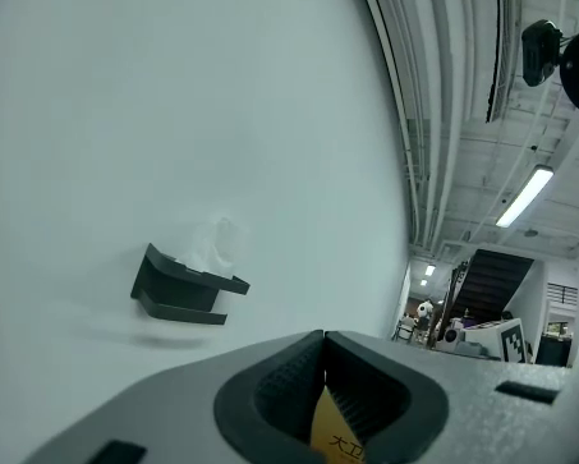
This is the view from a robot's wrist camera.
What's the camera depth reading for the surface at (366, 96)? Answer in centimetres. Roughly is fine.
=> That's 83 cm.
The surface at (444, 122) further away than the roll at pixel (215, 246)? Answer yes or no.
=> Yes
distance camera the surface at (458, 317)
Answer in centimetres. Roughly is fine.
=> Roughly 282 cm from the viewpoint.
